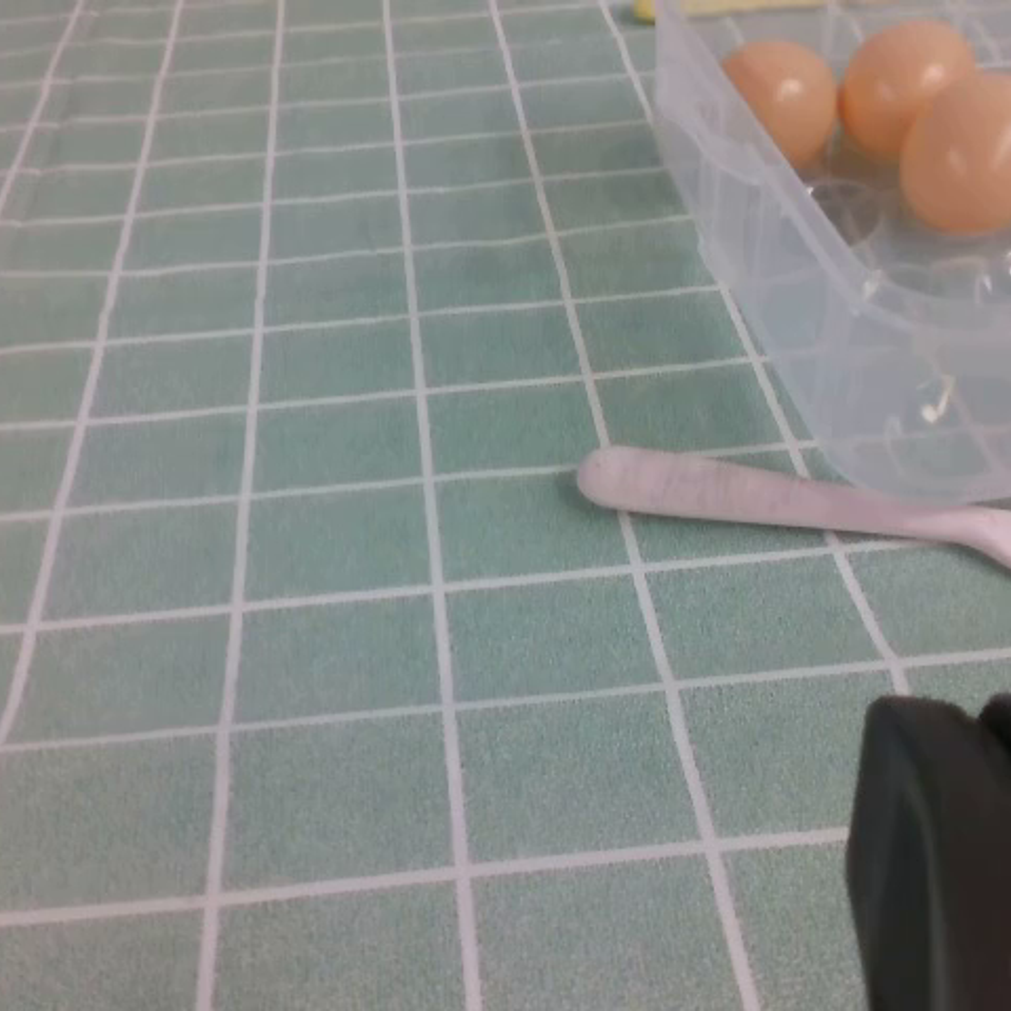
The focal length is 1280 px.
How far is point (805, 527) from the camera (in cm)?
31.3
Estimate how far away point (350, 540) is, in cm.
32.2
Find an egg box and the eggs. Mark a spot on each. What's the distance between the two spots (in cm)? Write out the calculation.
Egg box: pixel (858, 403), depth: about 29.5 cm
Eggs: pixel (978, 154), depth: about 37.7 cm
Difference in the image plane: about 9.9 cm
Depth difference = 37.7 - 29.5 = 8.2 cm
Total distance = sqrt(difference in the image plane^2 + depth difference^2) = sqrt(9.9^2 + 8.2^2) = 12.9 cm
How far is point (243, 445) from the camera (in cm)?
35.4
